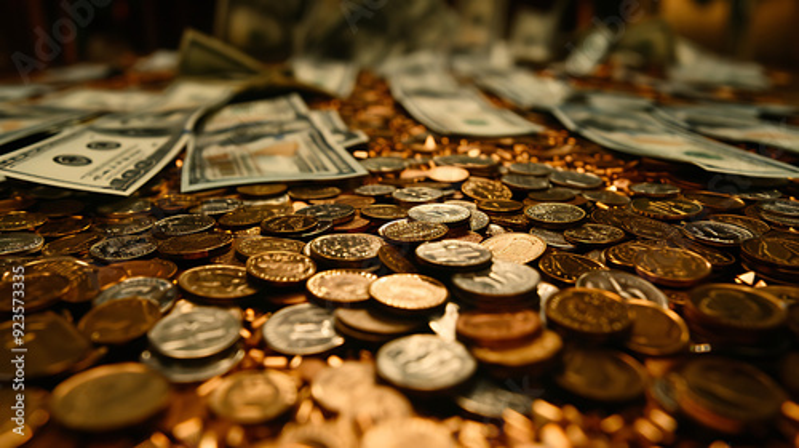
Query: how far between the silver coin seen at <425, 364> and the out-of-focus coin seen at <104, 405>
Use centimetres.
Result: About 6.1 centimetres
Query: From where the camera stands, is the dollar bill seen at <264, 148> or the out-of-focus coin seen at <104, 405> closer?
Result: The out-of-focus coin
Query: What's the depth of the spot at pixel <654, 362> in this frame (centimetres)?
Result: About 12.3 centimetres
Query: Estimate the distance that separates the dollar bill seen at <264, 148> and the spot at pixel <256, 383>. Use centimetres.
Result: About 17.7 centimetres
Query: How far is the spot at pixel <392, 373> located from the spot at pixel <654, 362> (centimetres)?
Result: About 5.7 centimetres
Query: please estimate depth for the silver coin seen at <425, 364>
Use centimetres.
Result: About 11.7 centimetres
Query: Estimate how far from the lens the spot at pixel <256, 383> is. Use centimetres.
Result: About 11.3 centimetres
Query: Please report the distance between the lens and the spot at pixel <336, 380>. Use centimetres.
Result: About 11.6 centimetres
